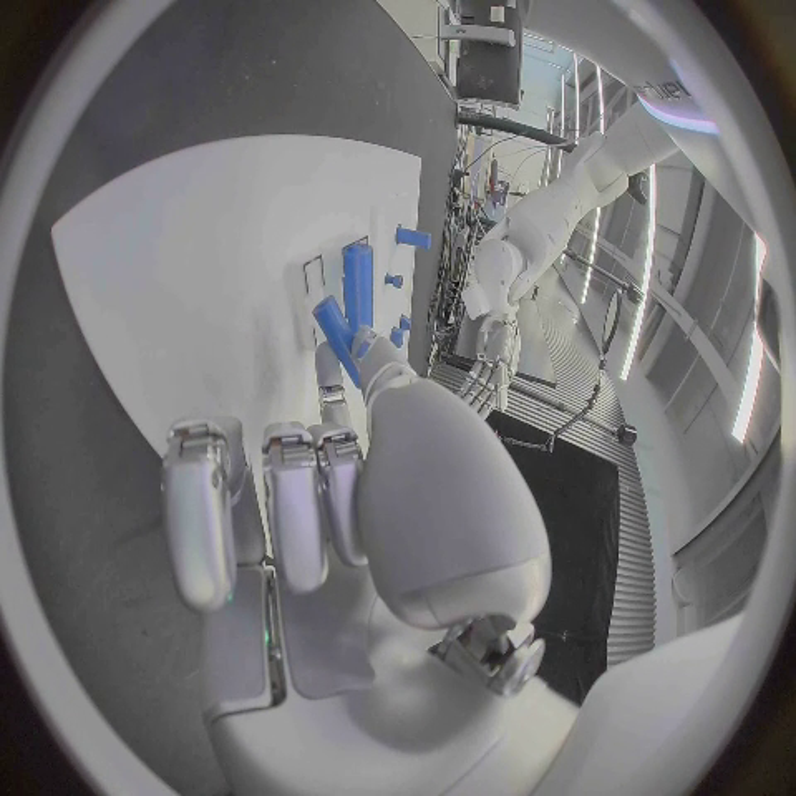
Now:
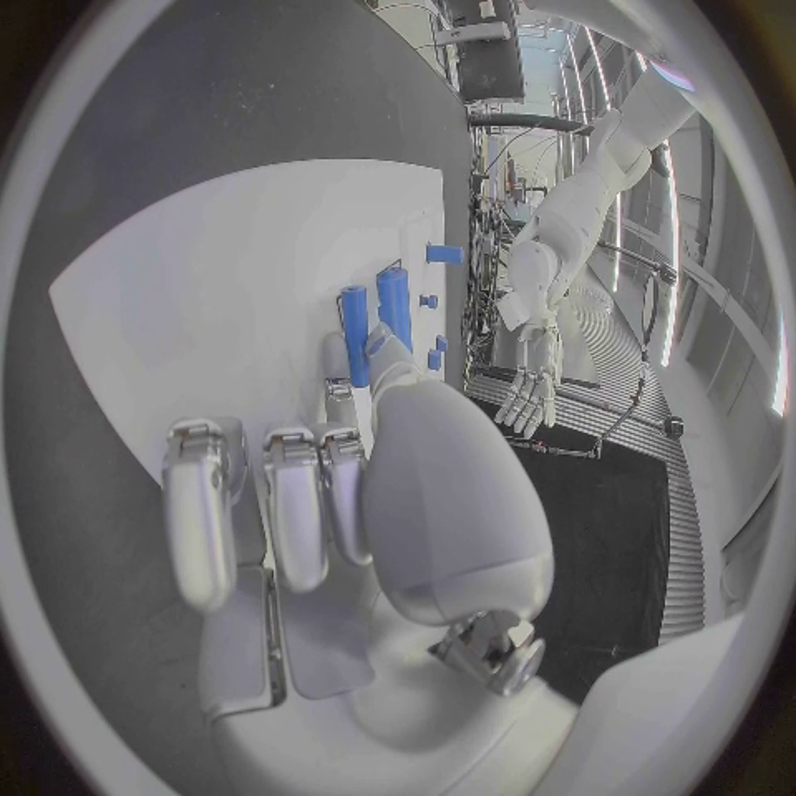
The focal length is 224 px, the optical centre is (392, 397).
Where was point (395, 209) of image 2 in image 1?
[371, 190]
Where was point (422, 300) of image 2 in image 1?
[387, 279]
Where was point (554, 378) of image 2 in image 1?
[509, 369]
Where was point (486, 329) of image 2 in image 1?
[452, 319]
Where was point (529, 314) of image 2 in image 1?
[491, 306]
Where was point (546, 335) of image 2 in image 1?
[505, 328]
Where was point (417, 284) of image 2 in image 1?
[383, 263]
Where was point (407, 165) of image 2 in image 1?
[387, 150]
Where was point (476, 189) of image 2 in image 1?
[456, 184]
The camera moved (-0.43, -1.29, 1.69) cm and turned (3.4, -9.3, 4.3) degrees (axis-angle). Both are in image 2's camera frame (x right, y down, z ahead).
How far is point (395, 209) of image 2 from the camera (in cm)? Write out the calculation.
Match in image 1: (371, 190)
Lens distortion: too large to triangulate
Estimated depth ~ 18.3 cm
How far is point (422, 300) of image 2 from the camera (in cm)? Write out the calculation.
Match in image 1: (387, 279)
Lens distortion: too large to triangulate
Estimated depth ~ 25.2 cm
